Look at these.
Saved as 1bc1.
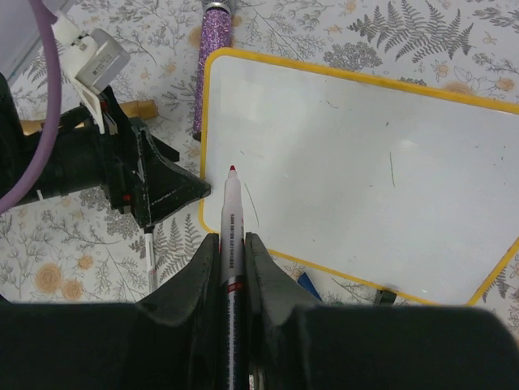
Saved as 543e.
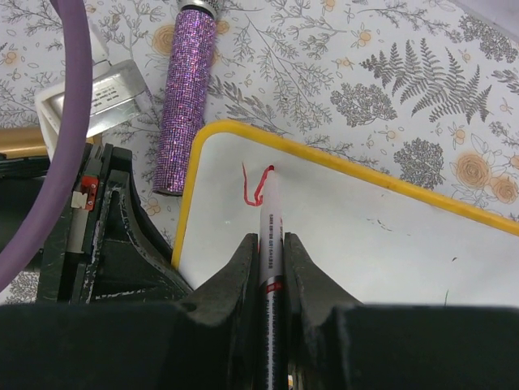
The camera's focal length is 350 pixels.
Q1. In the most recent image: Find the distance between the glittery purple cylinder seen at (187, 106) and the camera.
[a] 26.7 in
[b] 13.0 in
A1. [b]

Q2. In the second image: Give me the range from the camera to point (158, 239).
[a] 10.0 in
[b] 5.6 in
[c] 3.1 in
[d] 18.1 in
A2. [a]

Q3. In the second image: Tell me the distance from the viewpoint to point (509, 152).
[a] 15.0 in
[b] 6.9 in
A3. [a]

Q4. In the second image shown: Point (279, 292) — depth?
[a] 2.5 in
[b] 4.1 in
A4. [b]

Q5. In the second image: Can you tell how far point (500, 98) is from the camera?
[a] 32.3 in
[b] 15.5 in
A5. [b]

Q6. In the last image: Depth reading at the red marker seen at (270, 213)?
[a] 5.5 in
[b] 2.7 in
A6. [a]

